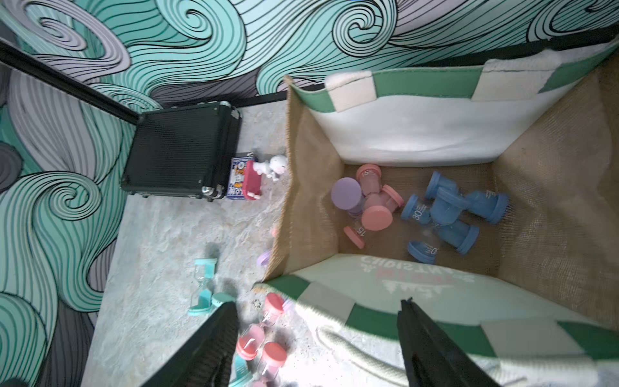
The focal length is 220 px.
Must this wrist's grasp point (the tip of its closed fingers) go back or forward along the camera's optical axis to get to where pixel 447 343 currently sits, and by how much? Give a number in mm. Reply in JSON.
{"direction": "back", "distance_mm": 27}

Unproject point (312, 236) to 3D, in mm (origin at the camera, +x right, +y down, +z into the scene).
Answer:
(-2, 52, 264)

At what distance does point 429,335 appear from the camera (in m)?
0.07

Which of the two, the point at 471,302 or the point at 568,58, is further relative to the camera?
the point at 471,302

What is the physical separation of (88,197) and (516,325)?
2.958ft

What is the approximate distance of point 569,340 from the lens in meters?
0.13

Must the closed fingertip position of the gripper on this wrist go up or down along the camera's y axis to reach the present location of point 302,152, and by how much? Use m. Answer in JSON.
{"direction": "up", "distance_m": 0.089}

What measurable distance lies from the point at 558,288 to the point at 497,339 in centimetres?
11.3

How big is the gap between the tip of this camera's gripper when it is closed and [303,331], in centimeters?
33.5

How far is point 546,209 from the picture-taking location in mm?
214

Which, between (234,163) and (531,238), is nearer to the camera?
(531,238)

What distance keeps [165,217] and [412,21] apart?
2.146 feet

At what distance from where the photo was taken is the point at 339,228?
0.38 metres

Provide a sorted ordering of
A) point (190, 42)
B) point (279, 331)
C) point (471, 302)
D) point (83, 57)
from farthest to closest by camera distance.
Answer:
point (83, 57) → point (190, 42) → point (279, 331) → point (471, 302)

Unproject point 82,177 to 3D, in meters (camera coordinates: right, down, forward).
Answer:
(-0.642, -0.034, 0.600)

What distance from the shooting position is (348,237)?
1.223 ft

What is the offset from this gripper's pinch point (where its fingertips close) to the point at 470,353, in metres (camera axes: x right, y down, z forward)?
(0.087, 0.034, 0.027)

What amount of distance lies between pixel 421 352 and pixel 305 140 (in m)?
0.20

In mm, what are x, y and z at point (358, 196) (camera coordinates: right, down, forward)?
(62, 6, 303)

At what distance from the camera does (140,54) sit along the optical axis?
1.567 feet

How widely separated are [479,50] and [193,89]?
2.093 ft

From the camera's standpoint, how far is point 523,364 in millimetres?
115

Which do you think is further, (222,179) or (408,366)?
(222,179)

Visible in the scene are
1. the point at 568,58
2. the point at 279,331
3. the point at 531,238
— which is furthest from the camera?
the point at 279,331

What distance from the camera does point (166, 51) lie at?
1.531 ft

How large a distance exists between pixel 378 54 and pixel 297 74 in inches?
7.05

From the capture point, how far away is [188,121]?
503 millimetres
